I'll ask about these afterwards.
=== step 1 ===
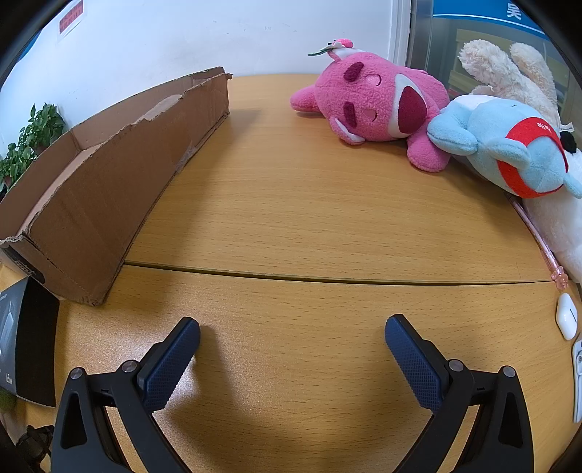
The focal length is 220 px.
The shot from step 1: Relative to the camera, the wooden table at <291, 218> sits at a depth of 15.8 centimeters.
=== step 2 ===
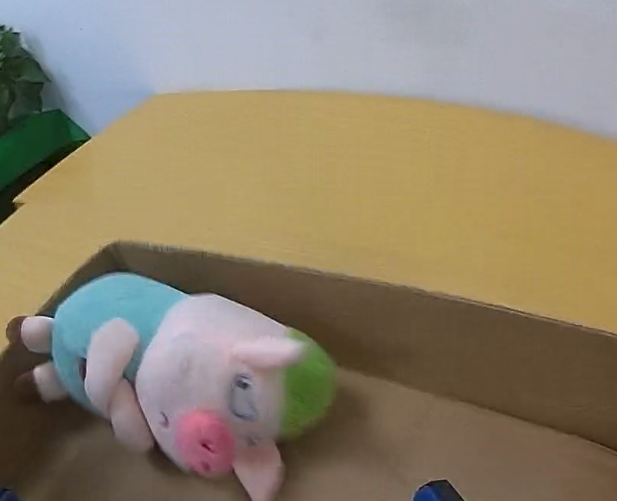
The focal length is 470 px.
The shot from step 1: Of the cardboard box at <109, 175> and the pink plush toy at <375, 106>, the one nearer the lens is the cardboard box.
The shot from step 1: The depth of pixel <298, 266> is 13.4 centimeters.
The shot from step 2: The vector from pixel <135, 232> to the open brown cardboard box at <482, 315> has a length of 39.8 centimeters.
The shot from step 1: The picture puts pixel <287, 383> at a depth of 9.5 centimeters.
